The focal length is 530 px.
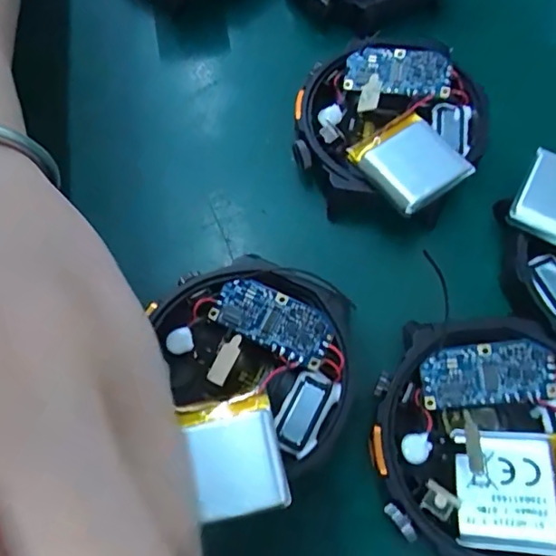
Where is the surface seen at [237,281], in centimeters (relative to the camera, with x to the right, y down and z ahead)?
(-0.9, 0.1, 11.9)

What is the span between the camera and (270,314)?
116mm

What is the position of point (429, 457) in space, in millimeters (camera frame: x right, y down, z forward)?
(31, 37, 108)

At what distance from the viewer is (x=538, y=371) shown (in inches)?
4.33

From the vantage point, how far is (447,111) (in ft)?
0.456

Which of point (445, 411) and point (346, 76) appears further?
point (346, 76)

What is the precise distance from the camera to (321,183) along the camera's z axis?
0.435 feet

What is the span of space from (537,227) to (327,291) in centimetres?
4.9

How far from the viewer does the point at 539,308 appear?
0.114 m

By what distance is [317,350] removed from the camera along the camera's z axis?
113 mm

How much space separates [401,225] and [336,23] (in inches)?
2.82

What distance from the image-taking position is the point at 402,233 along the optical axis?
5.20 inches

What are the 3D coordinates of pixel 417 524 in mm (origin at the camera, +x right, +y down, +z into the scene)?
(27, 47, 100)

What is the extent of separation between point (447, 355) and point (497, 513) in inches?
1.22

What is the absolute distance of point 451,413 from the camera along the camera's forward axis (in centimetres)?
11.0

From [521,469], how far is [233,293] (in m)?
0.069

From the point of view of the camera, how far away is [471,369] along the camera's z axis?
11.0 centimetres

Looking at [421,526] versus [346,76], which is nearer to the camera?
[421,526]

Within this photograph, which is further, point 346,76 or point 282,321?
point 346,76
